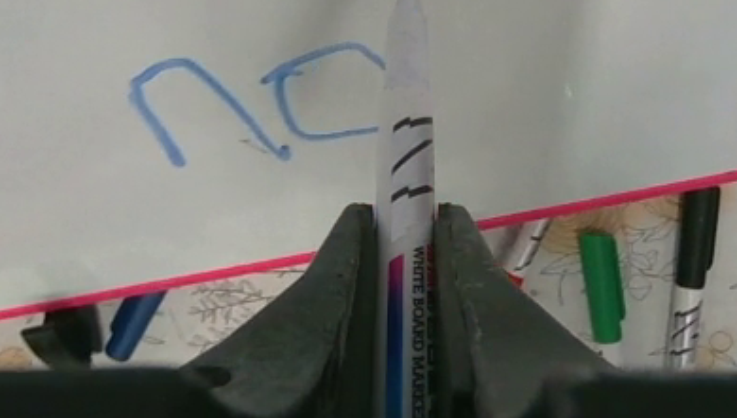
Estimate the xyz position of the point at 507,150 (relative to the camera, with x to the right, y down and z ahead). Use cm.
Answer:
(4.6, -1.9, 26.7)

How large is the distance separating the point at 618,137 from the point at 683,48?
0.04 meters

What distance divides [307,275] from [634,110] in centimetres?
17.7

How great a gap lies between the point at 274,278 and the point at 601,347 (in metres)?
0.13

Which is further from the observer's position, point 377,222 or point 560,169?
point 560,169

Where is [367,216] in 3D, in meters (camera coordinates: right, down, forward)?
(0.000, 0.001, 0.135)

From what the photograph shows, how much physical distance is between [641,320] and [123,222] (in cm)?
19.4

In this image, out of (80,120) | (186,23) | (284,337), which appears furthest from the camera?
(80,120)

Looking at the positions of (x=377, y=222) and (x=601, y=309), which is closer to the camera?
(x=377, y=222)

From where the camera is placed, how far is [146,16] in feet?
0.70

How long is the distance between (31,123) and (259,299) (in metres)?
0.12

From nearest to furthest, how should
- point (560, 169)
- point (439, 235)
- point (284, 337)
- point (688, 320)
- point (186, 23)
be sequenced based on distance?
1. point (284, 337)
2. point (439, 235)
3. point (186, 23)
4. point (560, 169)
5. point (688, 320)

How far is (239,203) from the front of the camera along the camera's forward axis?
0.926 ft

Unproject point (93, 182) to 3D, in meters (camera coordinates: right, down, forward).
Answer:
(-0.088, -0.009, 0.269)

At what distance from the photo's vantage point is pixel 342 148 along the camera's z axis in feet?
0.86

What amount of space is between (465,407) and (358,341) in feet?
0.09

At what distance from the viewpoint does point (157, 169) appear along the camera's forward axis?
266 millimetres

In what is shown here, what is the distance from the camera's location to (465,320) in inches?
3.66

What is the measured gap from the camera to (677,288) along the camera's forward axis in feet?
1.00

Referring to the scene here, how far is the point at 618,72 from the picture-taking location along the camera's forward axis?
0.787 feet

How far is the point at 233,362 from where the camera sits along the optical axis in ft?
0.27

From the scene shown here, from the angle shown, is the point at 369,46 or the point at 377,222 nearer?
the point at 377,222

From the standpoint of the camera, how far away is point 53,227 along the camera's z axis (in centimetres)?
28.7
